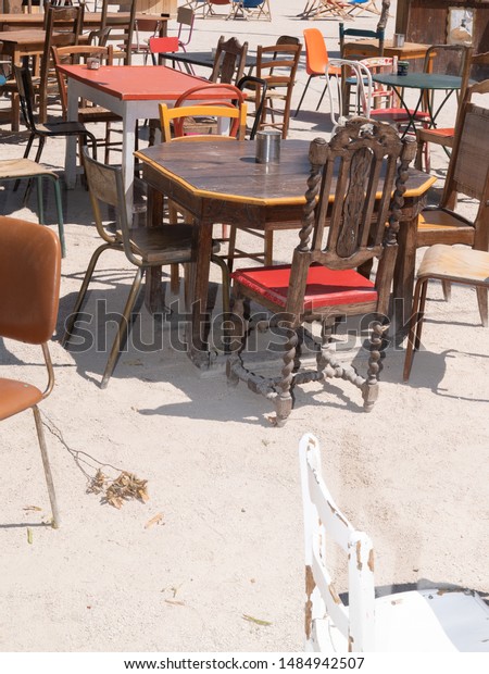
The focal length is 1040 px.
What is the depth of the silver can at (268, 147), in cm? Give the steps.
Edge pixels: (268, 129), (268, 164)
Actual size: about 16.2 cm
Size in the image = 164 - 129 = 35 px
Distance = focal length * actual size / size in the image = 1040 * 16.2 / 35 = 481.4 cm
